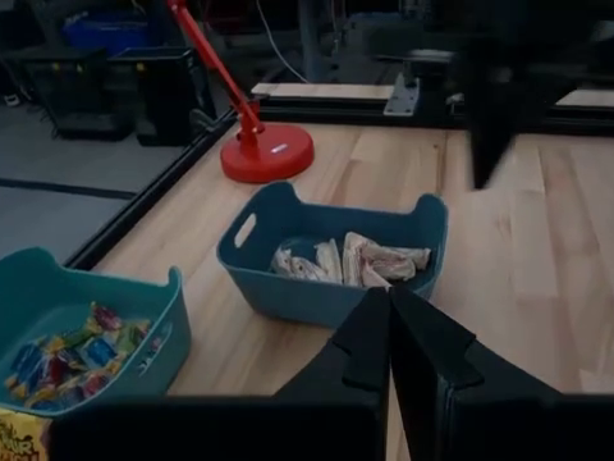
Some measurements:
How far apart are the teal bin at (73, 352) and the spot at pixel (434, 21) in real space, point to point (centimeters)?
41.1
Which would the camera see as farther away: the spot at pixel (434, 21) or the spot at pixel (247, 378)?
spot at pixel (247, 378)
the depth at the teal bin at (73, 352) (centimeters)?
40.2
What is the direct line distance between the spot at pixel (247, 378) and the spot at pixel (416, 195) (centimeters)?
32.1
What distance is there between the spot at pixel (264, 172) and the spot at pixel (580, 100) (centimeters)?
55.4
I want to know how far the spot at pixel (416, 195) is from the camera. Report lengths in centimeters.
54.8
